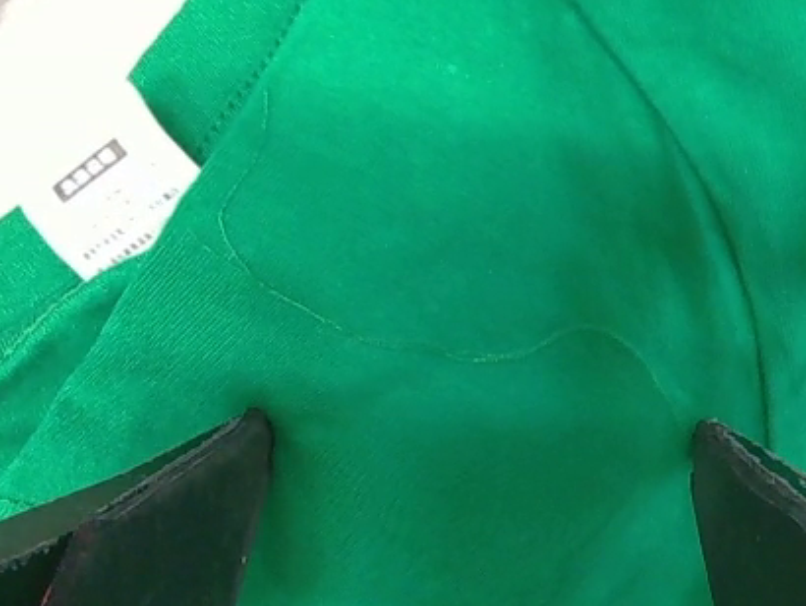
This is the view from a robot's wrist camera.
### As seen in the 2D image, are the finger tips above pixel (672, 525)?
Yes.

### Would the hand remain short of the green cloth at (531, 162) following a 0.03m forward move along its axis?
Yes.

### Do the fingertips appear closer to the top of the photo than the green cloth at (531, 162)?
No.

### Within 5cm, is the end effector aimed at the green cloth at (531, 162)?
Yes.

